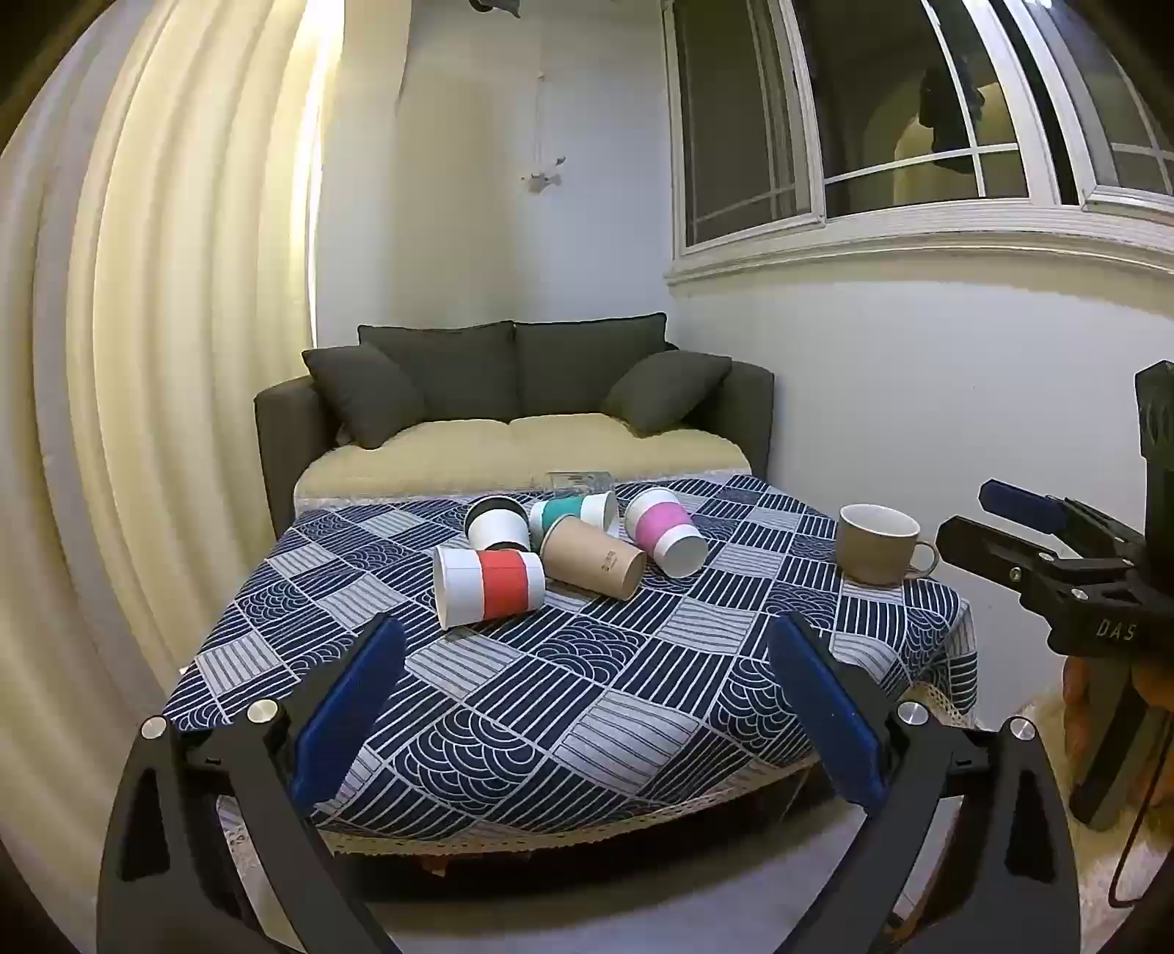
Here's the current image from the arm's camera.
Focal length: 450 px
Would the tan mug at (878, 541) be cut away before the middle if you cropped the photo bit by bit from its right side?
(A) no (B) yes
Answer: (B) yes
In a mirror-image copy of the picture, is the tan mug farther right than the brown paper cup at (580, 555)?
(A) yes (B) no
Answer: (B) no
